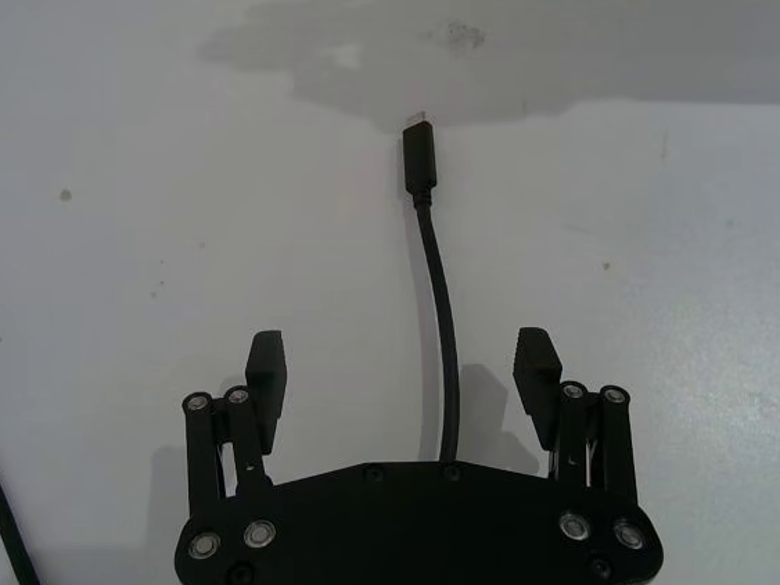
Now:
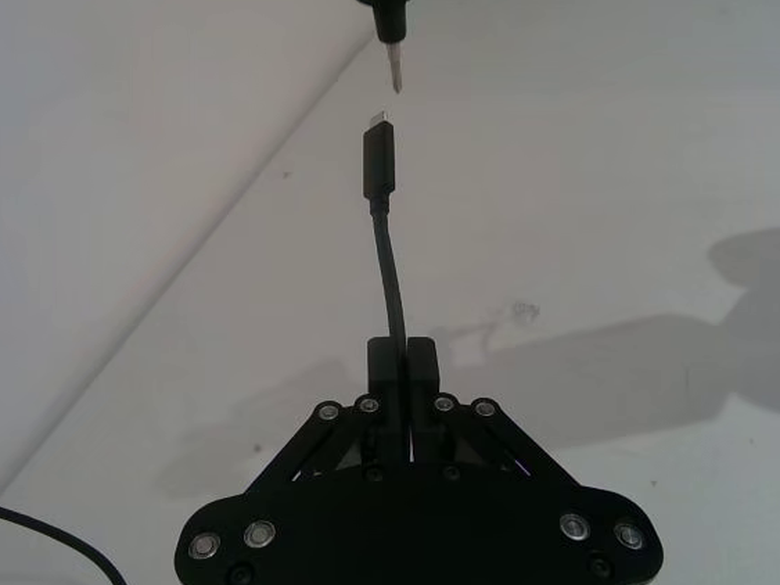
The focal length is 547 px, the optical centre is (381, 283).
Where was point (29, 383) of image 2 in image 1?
out of view
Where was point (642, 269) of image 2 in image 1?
out of view
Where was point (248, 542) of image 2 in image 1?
on the gripper
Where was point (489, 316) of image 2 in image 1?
[419, 38]
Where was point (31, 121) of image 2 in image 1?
out of view
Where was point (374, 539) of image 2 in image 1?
on the gripper
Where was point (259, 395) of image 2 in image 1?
[79, 118]
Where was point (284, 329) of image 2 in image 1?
[121, 28]
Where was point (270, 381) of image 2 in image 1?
[96, 100]
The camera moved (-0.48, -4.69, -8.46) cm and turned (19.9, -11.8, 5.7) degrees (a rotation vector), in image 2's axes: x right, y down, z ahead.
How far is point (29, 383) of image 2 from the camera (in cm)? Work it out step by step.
In image 1: out of view, so can't triangulate
Estimated depth ≈ 40.9 cm
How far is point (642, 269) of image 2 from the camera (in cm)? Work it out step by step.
In image 1: out of view, so can't triangulate
Estimated depth ≈ 33.4 cm
